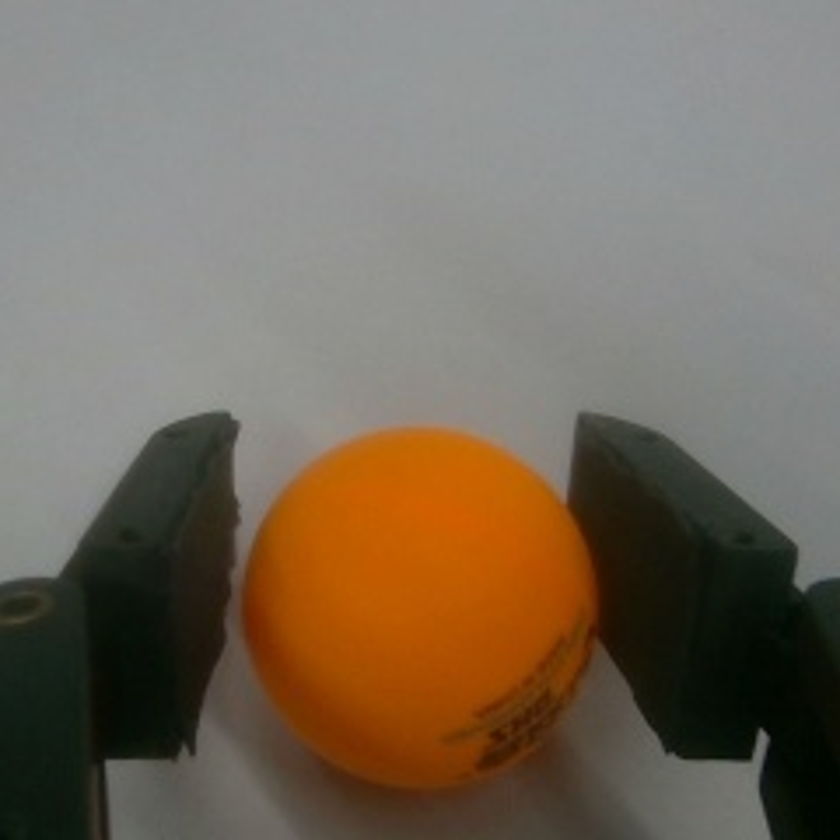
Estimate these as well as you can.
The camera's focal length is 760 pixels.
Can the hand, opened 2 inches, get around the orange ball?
yes
